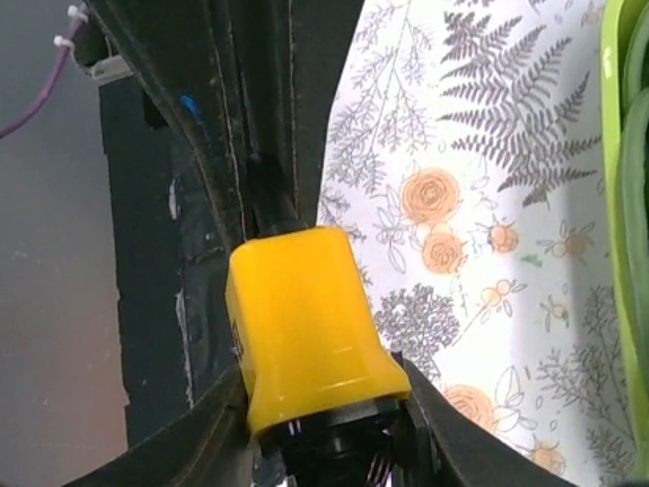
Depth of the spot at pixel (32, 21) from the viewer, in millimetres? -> 576mm.
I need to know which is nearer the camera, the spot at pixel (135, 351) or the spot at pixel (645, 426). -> The spot at pixel (645, 426).
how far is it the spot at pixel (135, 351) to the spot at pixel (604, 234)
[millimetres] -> 333mm.
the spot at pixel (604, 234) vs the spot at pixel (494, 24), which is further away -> The spot at pixel (494, 24).
